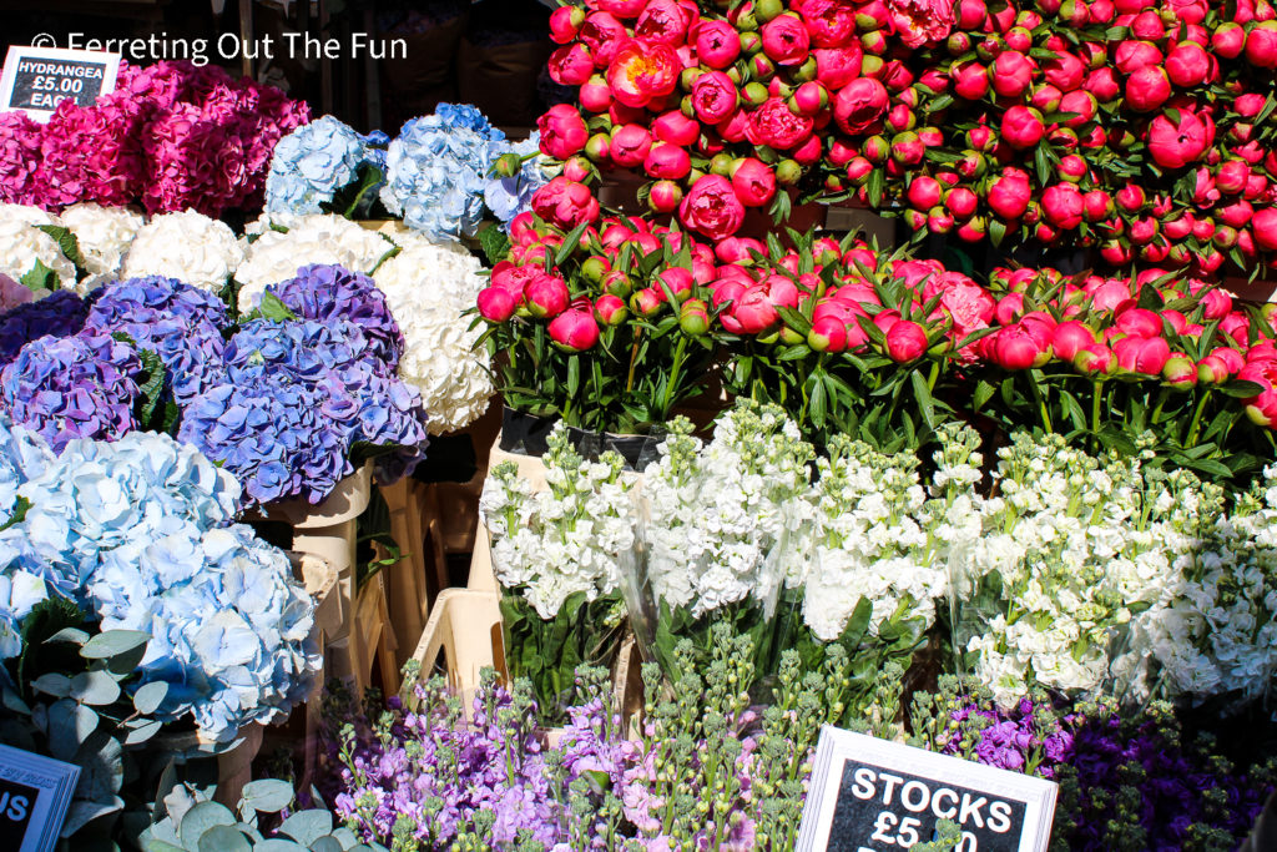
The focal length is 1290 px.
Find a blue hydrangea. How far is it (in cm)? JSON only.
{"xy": [212, 624], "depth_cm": 104.2}
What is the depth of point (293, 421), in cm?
131.5
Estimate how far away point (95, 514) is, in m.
1.080
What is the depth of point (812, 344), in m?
1.406
